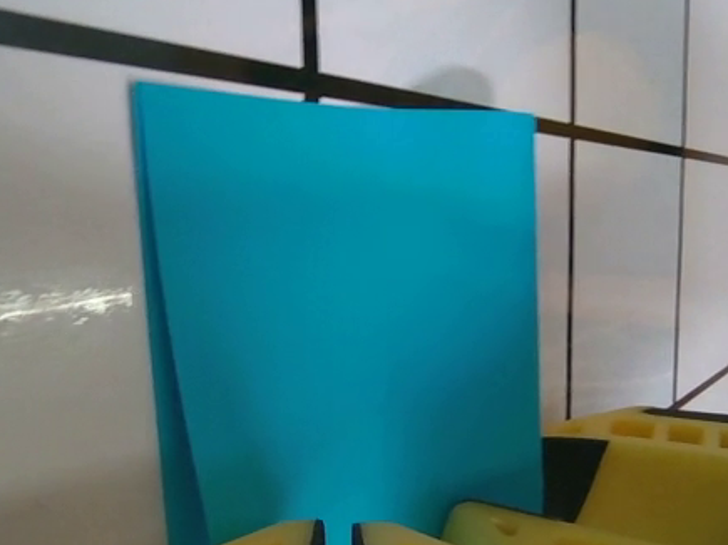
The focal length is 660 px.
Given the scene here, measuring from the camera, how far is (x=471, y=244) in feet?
0.45

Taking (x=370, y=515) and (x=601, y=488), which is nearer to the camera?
(x=370, y=515)

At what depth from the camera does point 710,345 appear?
1.000ft

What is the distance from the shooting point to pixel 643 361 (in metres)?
0.24

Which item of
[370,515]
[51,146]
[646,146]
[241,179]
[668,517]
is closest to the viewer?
[51,146]

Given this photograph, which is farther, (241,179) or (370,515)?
(370,515)

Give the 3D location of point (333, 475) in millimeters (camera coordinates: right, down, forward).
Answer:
(-5, 36, 114)

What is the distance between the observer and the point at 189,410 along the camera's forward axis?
92mm

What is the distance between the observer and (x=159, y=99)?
3.45 inches

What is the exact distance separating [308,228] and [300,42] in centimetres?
2.9

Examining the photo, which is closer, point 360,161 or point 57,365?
point 57,365

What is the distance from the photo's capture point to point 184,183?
9.1 centimetres

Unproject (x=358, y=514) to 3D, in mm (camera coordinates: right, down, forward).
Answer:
(-1, 44, 119)

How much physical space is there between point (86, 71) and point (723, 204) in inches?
11.93

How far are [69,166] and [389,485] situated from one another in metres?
0.08

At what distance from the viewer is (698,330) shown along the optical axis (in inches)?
11.39

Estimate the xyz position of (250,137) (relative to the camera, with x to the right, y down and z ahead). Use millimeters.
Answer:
(-17, -20, 99)

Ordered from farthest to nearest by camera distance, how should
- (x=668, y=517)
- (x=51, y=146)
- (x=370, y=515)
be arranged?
(x=668, y=517)
(x=370, y=515)
(x=51, y=146)

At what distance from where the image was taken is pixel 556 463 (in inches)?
6.47

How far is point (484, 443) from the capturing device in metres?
0.14

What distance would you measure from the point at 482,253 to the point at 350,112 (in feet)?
0.14

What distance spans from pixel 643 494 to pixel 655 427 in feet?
0.06

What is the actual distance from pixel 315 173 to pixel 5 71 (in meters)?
0.05
